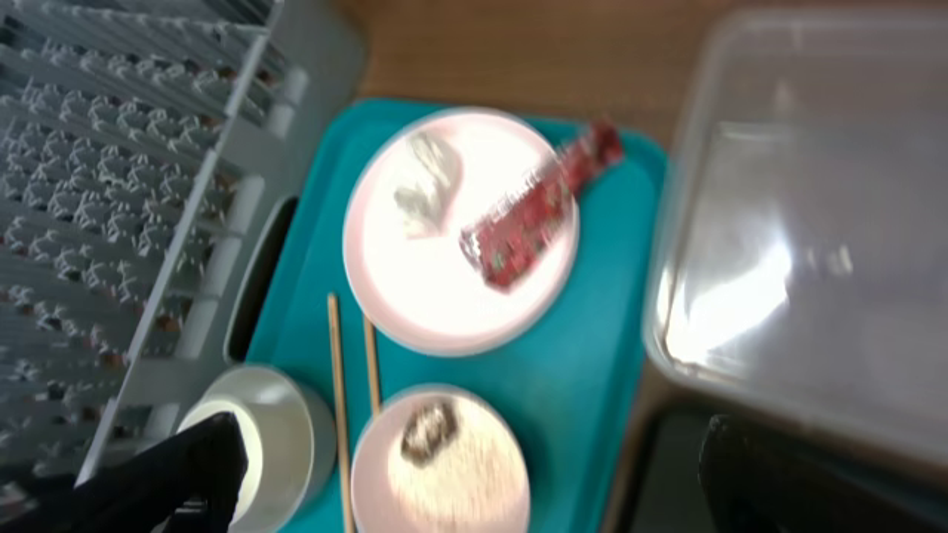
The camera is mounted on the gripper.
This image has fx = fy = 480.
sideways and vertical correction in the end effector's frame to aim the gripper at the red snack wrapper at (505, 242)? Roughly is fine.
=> 23 millimetres to the right, then 51 millimetres down
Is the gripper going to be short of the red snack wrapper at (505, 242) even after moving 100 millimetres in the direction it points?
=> yes
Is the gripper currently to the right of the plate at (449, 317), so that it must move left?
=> yes
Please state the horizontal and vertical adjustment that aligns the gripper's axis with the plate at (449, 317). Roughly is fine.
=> 17 millimetres to the left, then 116 millimetres down
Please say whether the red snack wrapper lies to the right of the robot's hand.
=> yes
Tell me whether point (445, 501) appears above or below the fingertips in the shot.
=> below
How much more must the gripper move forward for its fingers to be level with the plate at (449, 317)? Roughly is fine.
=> 242 millimetres
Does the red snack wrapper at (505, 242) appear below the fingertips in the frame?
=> no
